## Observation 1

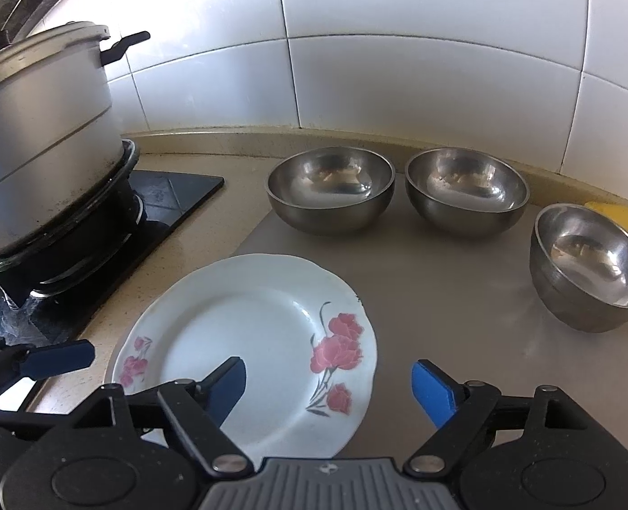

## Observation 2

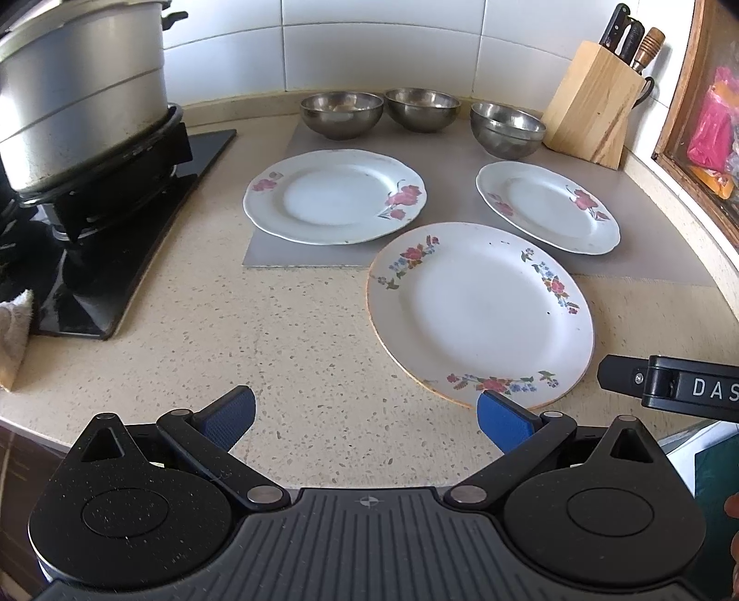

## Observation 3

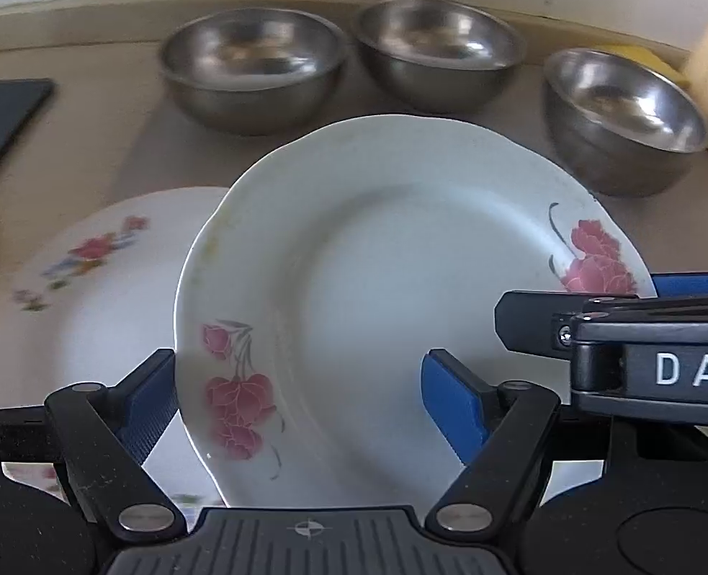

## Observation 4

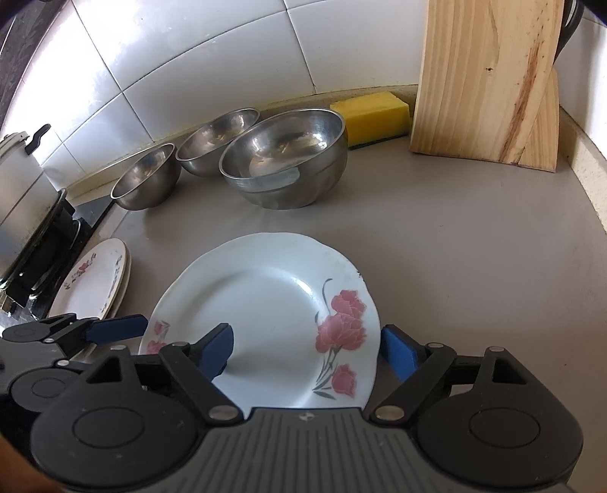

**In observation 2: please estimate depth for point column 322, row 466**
17.2 centimeters

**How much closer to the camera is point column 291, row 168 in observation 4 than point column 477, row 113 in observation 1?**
11.2 centimeters

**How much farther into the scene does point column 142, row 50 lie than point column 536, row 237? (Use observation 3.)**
19.5 centimeters

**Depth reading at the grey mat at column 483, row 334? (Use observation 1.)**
20.9 centimeters

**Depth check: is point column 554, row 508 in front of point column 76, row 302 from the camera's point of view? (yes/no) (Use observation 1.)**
yes

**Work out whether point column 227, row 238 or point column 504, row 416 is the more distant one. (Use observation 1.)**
point column 227, row 238

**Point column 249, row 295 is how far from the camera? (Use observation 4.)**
19.4 centimeters

